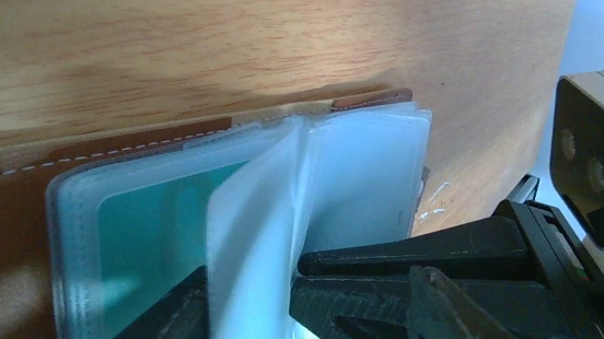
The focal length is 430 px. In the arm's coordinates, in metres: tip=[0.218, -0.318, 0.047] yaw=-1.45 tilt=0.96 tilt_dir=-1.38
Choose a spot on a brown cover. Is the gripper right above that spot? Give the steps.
Brown cover: pixel (10, 303)
Where the gripper would land: (244, 253)
Error right in the picture ≈ -0.045 m
Error up in the picture ≈ 0.009 m (as if seen from straight overhead; perspective puts the point's pixel below the landing spot)
Picture right, in the arm's axes = (cos(yaw), sin(yaw)) = (cos(-1.45), sin(-1.45)) = (0.121, -0.993)
Picture up, in the arm's axes = (-sin(yaw), cos(yaw)) = (0.993, 0.121)
Move = error right × picture right + error up × picture up = -0.045 × (0.121, -0.993) + 0.009 × (0.993, 0.121) = (0.003, 0.046) m
Target = tip + move = (0.218, -0.318) + (0.003, 0.046) = (0.221, -0.272) m
Distance to move = √(0.003² + 0.046²) = 0.046 m
Lined up (within 0.02 m)? 0.046 ≥ 0.02, so no
